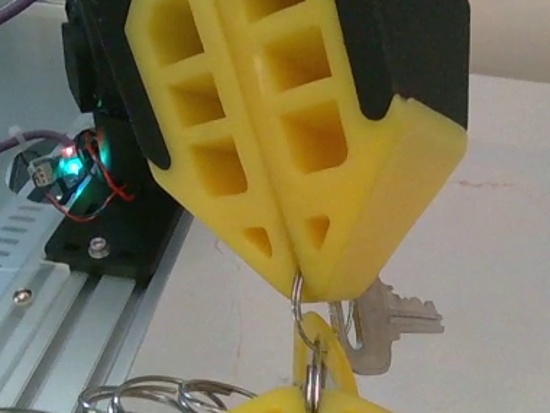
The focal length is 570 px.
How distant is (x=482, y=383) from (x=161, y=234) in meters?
0.212

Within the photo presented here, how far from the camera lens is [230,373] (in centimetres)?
29.9

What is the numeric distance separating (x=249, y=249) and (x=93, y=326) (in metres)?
0.248

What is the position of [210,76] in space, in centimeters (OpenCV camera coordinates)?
(-1.1, -2.2, 9.5)

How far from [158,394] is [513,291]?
0.222 metres

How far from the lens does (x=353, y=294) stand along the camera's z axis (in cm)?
10.3

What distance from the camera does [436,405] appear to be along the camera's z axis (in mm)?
287

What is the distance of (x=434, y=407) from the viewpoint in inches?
11.25

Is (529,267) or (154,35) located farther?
(529,267)

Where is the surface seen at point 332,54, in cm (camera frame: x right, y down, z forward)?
(0.8, -2.2, 8.2)

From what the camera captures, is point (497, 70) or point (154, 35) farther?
point (497, 70)

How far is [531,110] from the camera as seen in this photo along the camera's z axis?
527mm

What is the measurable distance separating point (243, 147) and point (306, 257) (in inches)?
0.83

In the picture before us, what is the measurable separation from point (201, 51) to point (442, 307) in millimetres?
276

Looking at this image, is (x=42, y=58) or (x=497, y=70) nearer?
(x=42, y=58)

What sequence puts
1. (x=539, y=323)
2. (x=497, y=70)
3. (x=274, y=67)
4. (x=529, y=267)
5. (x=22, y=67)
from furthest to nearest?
(x=497, y=70) > (x=22, y=67) > (x=529, y=267) > (x=539, y=323) > (x=274, y=67)

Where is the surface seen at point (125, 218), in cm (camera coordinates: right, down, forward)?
(-9.7, 0.8, 37.7)

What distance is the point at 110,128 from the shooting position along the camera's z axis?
0.373 metres

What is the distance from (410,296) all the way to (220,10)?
0.284 metres

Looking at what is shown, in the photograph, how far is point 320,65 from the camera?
8.9cm

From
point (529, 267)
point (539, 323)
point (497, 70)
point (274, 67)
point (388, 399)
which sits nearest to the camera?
point (274, 67)

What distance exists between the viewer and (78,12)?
31.9 cm

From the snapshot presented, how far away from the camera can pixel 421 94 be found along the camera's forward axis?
0.086 meters
